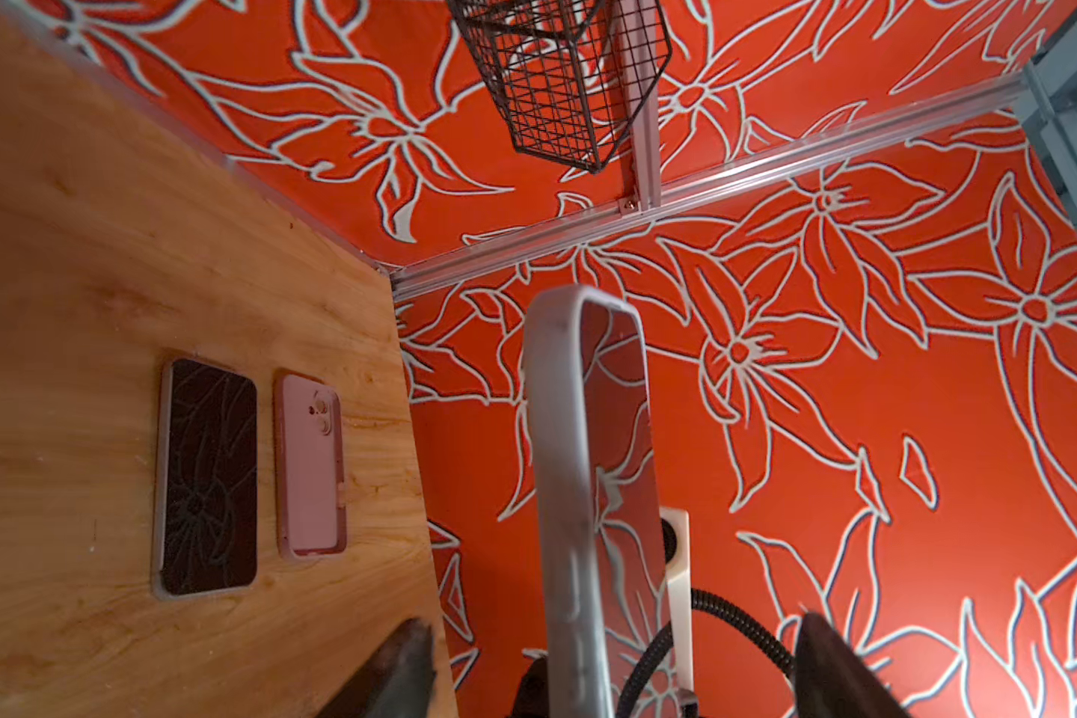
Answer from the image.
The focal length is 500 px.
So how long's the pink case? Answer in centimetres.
15.1
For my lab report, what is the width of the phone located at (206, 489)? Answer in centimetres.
6.6
